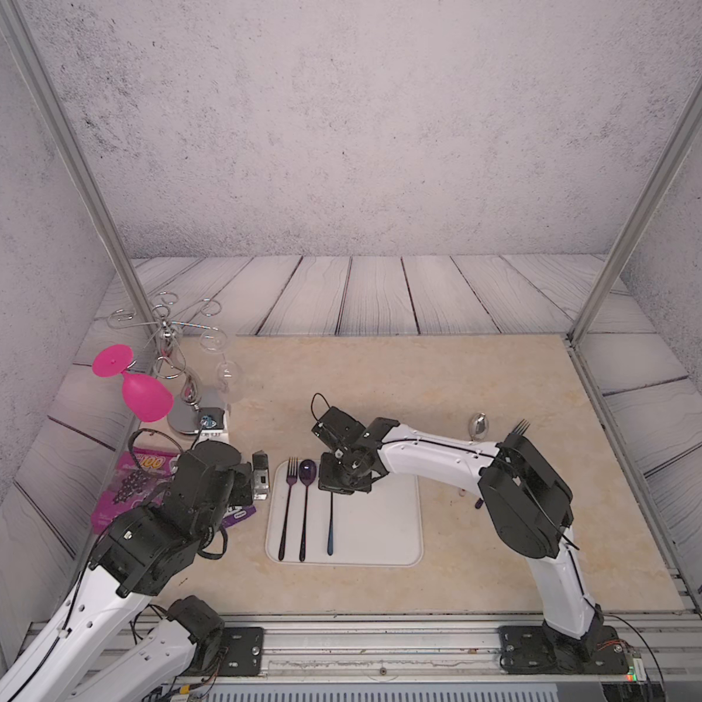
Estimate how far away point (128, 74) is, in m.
0.791
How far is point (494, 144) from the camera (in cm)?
88.5
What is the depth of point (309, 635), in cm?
76.8
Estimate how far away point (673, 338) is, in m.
0.915
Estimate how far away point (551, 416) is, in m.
1.067
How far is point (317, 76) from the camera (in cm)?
79.8
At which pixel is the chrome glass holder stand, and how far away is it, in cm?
(172, 337), 83.7 cm
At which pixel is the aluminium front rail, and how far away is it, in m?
(668, 653), 0.756 m
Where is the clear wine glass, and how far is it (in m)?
(232, 383), 0.957 m
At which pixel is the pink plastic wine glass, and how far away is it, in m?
(147, 397), 0.878 m
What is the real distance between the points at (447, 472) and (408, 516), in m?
0.351
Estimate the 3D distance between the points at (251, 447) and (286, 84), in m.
0.738
